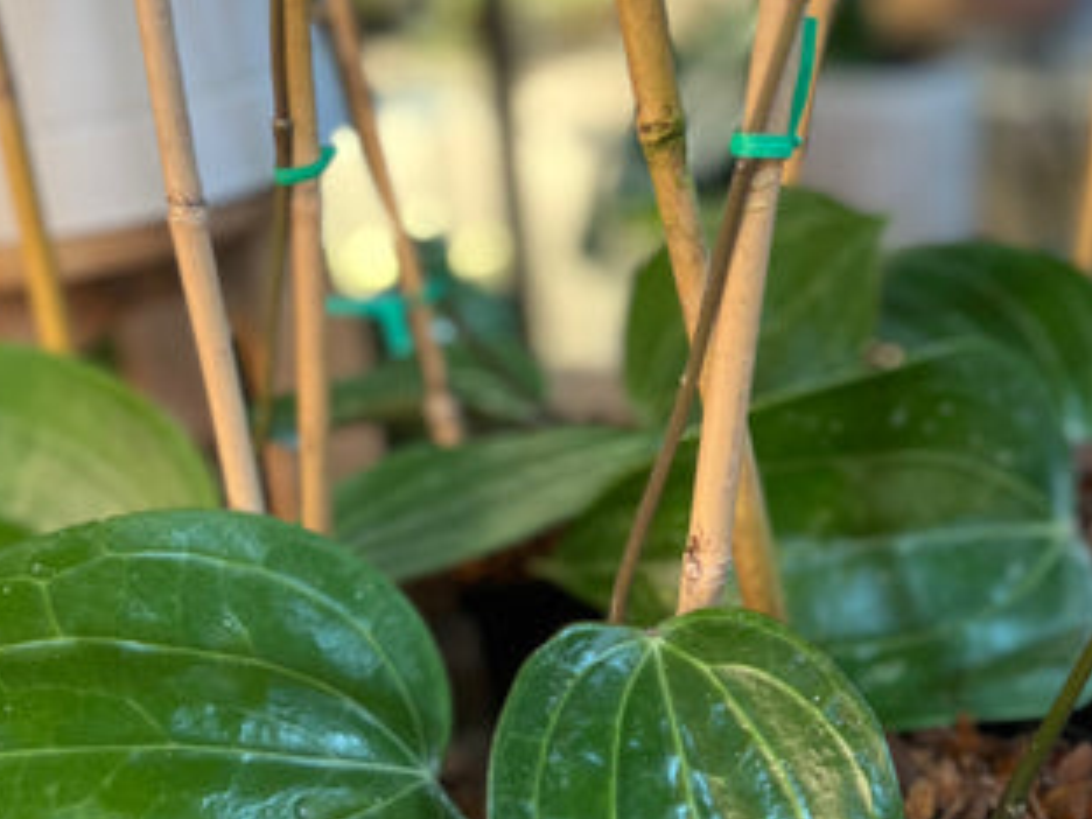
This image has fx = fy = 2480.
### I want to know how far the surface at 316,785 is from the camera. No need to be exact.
About 0.50 m

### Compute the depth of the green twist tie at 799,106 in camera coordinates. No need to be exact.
About 0.47 m

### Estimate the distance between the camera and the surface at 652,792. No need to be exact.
About 0.46 m

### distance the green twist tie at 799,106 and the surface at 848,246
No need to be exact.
About 0.15 m

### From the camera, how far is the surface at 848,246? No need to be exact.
About 0.62 m

